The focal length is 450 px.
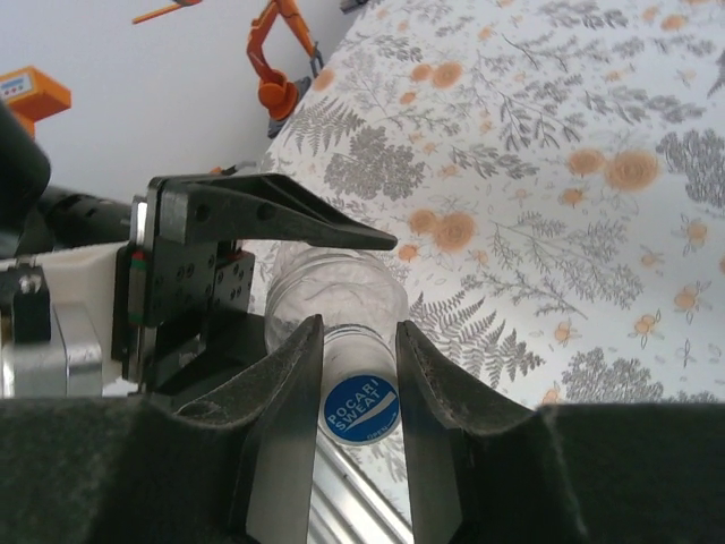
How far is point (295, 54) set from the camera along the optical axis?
0.738 m

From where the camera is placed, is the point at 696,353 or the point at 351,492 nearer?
the point at 696,353

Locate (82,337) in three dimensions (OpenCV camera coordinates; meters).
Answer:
(-0.085, 0.020, 0.132)

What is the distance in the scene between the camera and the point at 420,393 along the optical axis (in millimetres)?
86

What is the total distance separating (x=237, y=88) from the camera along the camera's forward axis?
69.8 cm

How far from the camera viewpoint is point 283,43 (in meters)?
0.716

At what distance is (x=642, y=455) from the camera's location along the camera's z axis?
3.2 cm

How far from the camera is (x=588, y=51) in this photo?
0.468 m

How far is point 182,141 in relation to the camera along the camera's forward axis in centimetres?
67.9

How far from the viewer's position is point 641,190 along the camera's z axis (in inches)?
15.48

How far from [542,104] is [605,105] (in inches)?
2.48

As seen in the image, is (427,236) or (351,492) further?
(427,236)

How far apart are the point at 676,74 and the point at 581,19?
130 mm

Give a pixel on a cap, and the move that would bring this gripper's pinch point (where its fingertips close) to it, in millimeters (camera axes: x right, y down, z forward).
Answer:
[359,414], offset (0, 26, -10)

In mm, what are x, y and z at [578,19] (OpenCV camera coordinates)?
(236, -277, 488)

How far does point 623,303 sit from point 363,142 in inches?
14.74

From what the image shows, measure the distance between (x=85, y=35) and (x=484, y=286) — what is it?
0.558 meters

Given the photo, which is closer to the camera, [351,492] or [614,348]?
[614,348]
